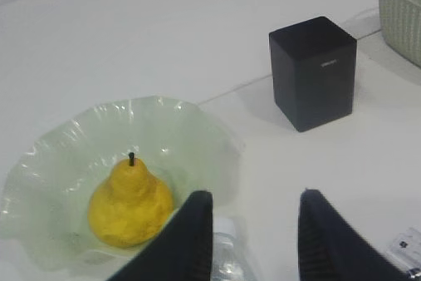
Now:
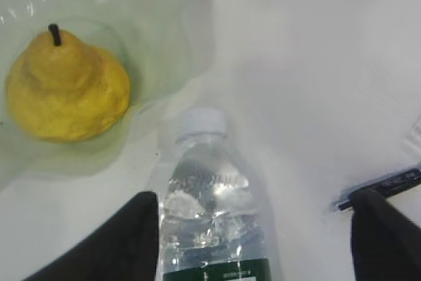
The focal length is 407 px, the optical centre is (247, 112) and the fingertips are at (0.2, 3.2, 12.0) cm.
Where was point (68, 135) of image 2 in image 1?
[122, 235]
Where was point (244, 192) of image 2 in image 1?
out of view
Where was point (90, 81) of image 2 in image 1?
[146, 193]
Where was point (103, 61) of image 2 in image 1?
[156, 183]
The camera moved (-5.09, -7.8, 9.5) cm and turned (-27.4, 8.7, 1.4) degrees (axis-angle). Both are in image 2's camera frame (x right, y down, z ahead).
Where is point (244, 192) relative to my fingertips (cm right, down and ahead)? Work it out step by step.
Match in image 1: out of view, so can't triangulate
Depth ≈ 24.2 cm
Right of the camera = (x - centre x) × depth / focal length = (244 - 247) × 24.2 / 407 = -0.2 cm
Down from the camera = (y - centre y) × depth / focal length = (192 - 112) × 24.2 / 407 = 4.8 cm
Offset = (right, down, depth) - fingertips = (-0.2, 4.8, 24.2) - (0.2, 3.2, 12.0) = (-0.4, 1.6, 12.2) cm
Between the fingers? no
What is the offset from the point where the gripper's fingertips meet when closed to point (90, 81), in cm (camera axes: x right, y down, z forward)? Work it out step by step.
Match in image 1: (146, 193)
Lens distortion: small
Without the rotation = (146, 193) rotated by (27.4, -8.7, -1.4) degrees = (73, -4)
Shift in y = -4 - 81 = -85 px
Pixels from centre = -4 - 112 = -116 px
Depth = (focal length × move down - pixels from centre × move ahead) / shift = (407 × (-7.8) - (-116) × 9.5) / (-85) = (-3174.6 - (-1102)) / (-85) = -2072.6 / (-85) = 24.4 cm
Right of the camera = (x - centre x) × depth / focal length = (90 - 247) × 24.4 / 407 = -9.4 cm
Down from the camera = (y - centre y) × depth / focal length = (81 - 112) × 24.4 / 407 = -1.9 cm
Offset = (right, down, depth) - fingertips = (-9.4, -1.9, 24.4) - (0.2, 3.2, 12.0) = (-9.6, -5.1, 12.4) cm
Between the fingers? no
